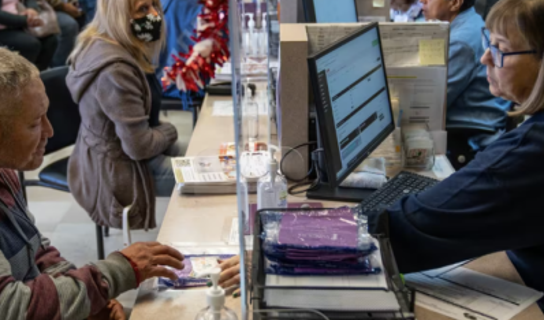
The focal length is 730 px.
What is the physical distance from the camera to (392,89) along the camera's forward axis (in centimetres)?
231

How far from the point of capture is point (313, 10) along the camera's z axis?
298cm

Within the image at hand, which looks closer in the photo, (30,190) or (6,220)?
(6,220)

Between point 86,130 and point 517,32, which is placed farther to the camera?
point 86,130

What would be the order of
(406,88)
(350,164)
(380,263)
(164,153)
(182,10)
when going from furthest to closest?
1. (182,10)
2. (164,153)
3. (406,88)
4. (350,164)
5. (380,263)

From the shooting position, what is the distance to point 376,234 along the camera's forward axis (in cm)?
146

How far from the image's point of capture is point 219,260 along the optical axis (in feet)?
5.44

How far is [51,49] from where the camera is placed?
566cm

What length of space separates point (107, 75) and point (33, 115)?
3.09ft

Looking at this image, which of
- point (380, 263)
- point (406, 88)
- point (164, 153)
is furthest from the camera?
point (164, 153)

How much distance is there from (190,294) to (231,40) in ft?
2.07

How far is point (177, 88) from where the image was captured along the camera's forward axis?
3932mm

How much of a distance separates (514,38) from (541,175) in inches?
12.1

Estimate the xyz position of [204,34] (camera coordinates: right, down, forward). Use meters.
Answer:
(-0.33, -0.62, 3.59)

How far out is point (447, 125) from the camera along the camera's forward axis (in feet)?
9.74

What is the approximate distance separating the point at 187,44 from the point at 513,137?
2792 millimetres

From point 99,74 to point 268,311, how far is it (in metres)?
1.50

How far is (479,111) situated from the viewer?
3.02 metres

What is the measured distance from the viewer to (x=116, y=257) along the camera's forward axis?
1.53 meters

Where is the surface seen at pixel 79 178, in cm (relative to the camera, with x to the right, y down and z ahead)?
(-71, 7, 268)

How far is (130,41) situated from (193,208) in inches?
33.7

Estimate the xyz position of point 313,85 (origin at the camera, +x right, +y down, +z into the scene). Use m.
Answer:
(0.10, -0.17, 1.71)

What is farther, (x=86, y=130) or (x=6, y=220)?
(x=86, y=130)
